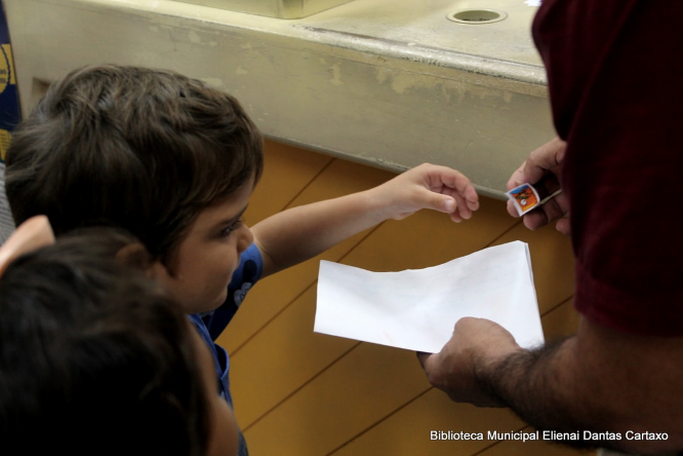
Which of these is bigger in the real scene: the white envelope at pixel [431, 299] or the metal drain at pixel [477, 16]?
The white envelope
From the camera, how far is the metal drain at pixel [477, 16], in inches? No need to be exact. Write numbers in words.
Forty-five inches
Could you estimate how far the white envelope at pixel [431, 299] is from the camera, in inches? No need to be exact. Write numbers in words.
Forty-one inches
